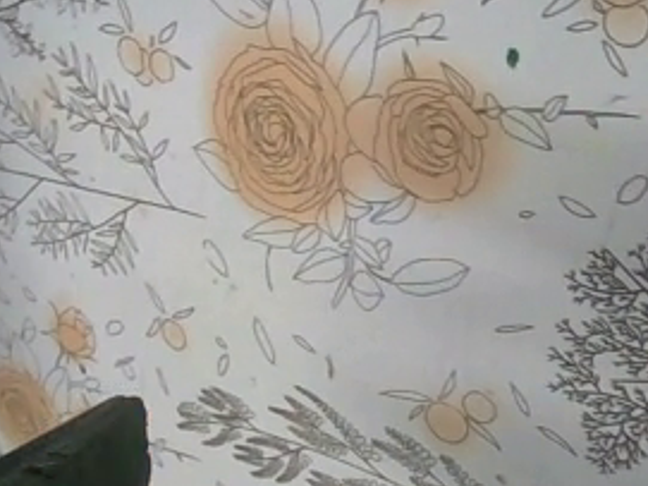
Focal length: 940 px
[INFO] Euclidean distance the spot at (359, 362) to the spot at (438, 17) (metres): 0.086
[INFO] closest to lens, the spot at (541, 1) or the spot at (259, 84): spot at (541, 1)
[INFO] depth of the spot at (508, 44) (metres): 0.178
